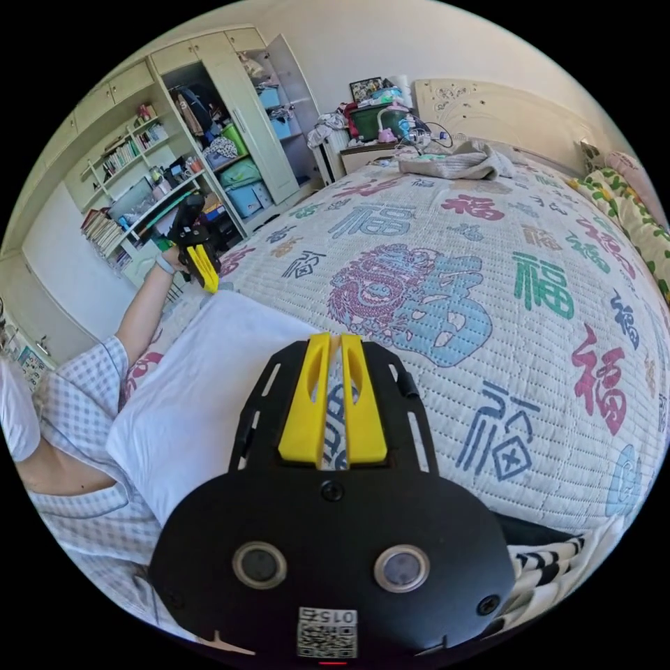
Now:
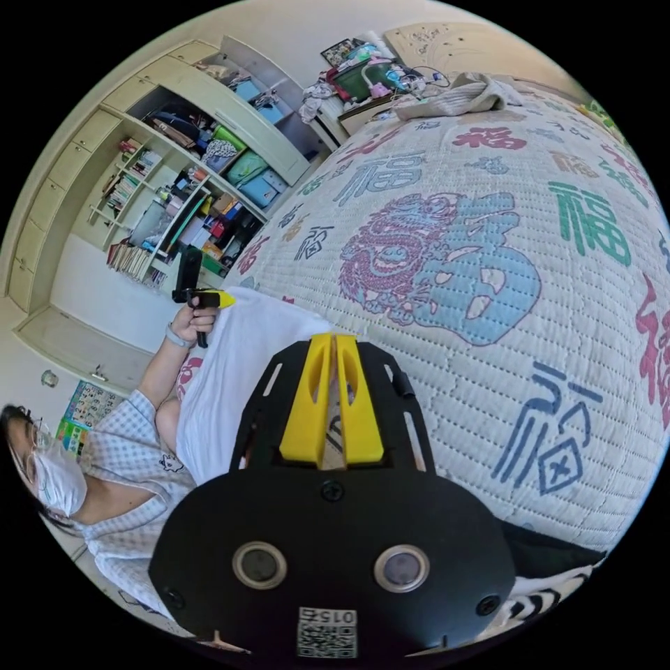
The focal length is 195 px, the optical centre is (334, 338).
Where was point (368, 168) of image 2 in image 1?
[364, 211]
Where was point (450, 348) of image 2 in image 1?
[420, 367]
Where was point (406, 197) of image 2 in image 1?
[394, 245]
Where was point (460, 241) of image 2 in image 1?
[434, 290]
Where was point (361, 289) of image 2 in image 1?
[348, 313]
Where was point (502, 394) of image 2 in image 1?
[460, 403]
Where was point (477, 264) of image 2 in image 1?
[445, 308]
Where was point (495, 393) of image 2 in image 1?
[455, 402]
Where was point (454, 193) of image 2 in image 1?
[434, 250]
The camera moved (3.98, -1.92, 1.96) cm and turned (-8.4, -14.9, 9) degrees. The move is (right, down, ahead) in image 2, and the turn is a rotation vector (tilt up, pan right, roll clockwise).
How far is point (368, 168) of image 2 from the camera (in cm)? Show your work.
In image 1: (364, 211)
Lens distortion: too large to triangulate
Depth by eye ~ 30.0 cm
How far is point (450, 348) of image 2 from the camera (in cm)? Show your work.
In image 1: (420, 367)
Lens distortion: too large to triangulate
Depth by eye ~ 12.3 cm
